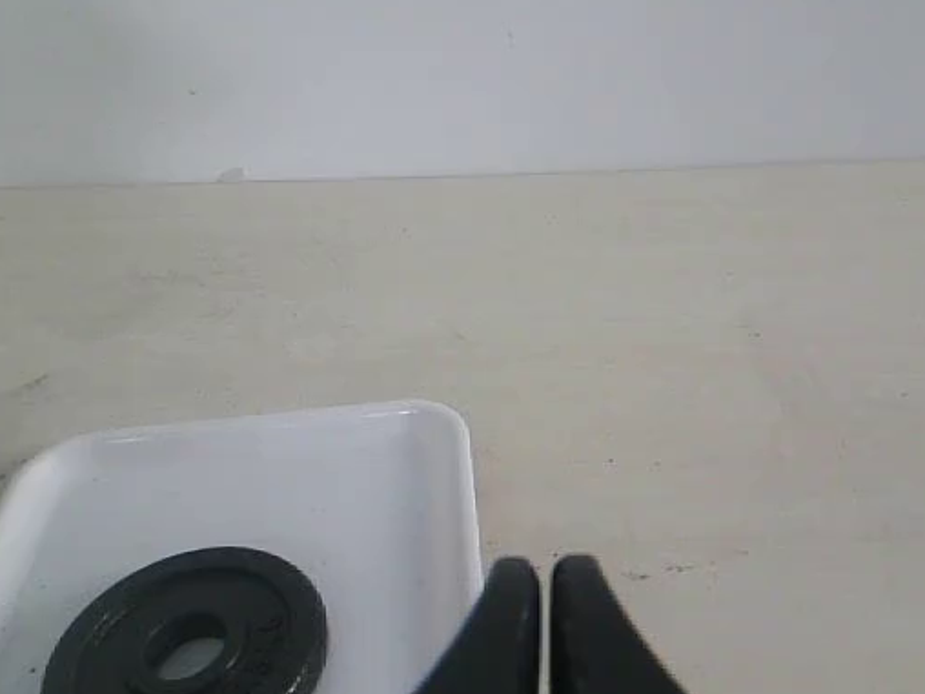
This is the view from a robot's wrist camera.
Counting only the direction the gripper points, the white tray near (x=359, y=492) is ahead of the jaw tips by two hundred forty-three millimetres.
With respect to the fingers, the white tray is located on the left.
